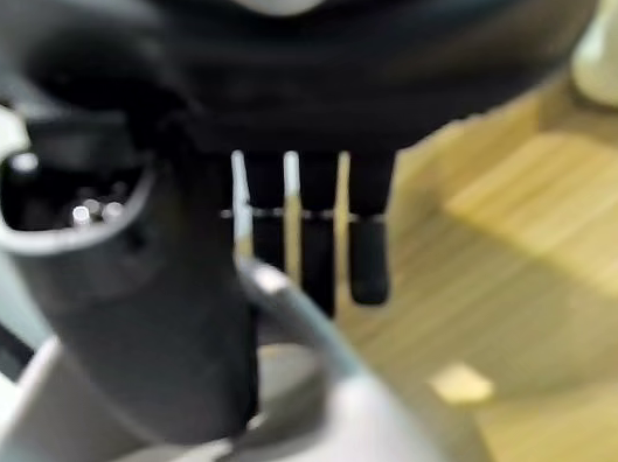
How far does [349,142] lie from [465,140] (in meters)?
0.20

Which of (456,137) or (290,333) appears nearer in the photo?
(290,333)

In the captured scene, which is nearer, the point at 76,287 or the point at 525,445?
the point at 76,287

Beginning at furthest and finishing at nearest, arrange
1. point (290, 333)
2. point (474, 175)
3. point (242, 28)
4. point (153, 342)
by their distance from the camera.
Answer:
1. point (474, 175)
2. point (290, 333)
3. point (153, 342)
4. point (242, 28)

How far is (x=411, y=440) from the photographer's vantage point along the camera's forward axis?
0.251 feet

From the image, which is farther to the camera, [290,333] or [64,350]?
[290,333]

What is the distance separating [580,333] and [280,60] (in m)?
0.12

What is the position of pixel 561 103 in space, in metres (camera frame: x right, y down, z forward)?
(0.150, -0.076, 0.206)

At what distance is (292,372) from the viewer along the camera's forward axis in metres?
0.09

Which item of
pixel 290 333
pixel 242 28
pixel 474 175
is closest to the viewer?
pixel 242 28

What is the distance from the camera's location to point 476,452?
4.34 inches

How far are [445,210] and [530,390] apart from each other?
0.400 feet

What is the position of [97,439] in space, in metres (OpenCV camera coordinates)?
(-0.058, 0.057, 0.098)

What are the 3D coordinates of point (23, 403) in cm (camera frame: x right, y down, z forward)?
(-7.2, 4.3, 8.9)

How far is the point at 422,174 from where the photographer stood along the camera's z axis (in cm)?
24.0

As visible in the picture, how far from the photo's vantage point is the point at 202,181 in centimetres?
7.0

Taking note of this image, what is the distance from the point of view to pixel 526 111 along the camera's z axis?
225 mm

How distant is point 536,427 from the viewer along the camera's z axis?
4.05 inches

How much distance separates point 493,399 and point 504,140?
0.17 m

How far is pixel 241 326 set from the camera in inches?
3.36

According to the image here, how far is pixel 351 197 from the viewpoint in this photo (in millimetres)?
112

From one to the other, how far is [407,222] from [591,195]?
0.11 m
